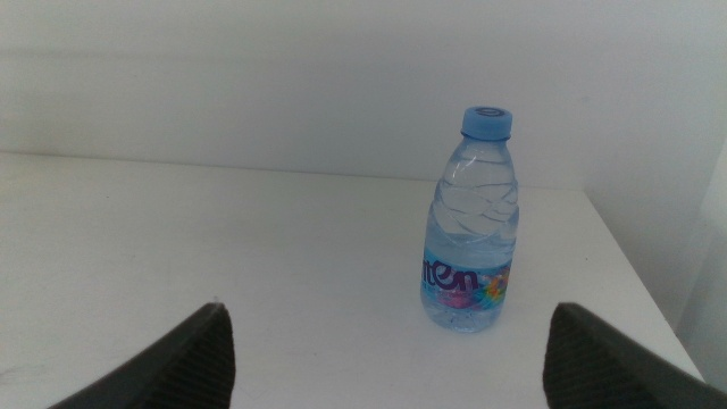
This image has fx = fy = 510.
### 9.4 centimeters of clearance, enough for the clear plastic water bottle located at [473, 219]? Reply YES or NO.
YES

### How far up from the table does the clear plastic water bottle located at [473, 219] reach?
The clear plastic water bottle located at [473, 219] rises 16.3 centimeters from the table.

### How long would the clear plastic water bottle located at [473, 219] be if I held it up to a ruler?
The overall length of the clear plastic water bottle located at [473, 219] works out to 16.4 centimeters.

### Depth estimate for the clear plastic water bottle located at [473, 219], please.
The distance between the camera and the clear plastic water bottle located at [473, 219] comes out to 34.8 centimeters.

